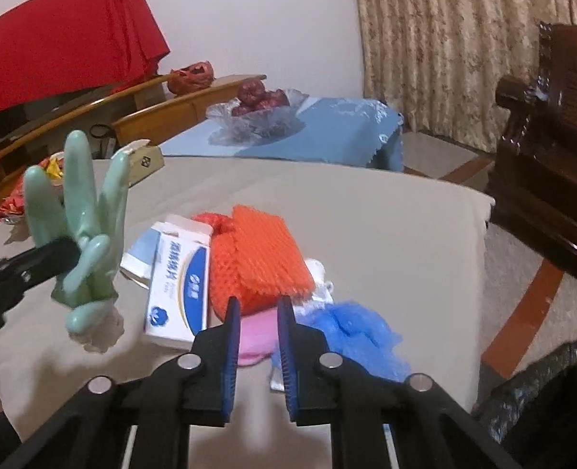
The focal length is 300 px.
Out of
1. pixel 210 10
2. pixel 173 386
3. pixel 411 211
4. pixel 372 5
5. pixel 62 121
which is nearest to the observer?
pixel 173 386

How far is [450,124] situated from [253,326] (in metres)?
2.209

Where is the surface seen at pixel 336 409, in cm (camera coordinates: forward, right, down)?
(6.8, 1.4, 4.6)

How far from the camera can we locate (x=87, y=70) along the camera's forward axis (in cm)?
97.6

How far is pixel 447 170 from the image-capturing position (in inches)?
59.83

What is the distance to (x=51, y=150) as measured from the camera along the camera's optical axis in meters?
1.214

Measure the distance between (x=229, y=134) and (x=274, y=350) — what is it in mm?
674

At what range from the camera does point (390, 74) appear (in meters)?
2.055

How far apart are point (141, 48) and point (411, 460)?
150.6 centimetres

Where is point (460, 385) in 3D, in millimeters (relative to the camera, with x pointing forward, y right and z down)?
(187, 144, 122)

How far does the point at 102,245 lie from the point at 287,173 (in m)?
0.411

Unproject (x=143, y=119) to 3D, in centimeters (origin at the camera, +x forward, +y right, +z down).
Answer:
(116.6, -66.0, -53.7)

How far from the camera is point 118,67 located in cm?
102.7

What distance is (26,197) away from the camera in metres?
0.102

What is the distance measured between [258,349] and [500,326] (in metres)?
0.864

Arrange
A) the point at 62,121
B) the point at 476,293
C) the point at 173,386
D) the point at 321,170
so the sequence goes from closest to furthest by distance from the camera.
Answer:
the point at 173,386 → the point at 476,293 → the point at 321,170 → the point at 62,121

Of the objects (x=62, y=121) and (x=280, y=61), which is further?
(x=280, y=61)

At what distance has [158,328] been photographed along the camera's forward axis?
0.710 ft

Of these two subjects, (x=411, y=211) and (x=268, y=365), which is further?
(x=411, y=211)

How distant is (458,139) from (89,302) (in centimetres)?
231.1

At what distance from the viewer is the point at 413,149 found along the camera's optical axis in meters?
1.812

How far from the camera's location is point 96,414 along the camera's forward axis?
0.050 m

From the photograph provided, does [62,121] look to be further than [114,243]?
Yes
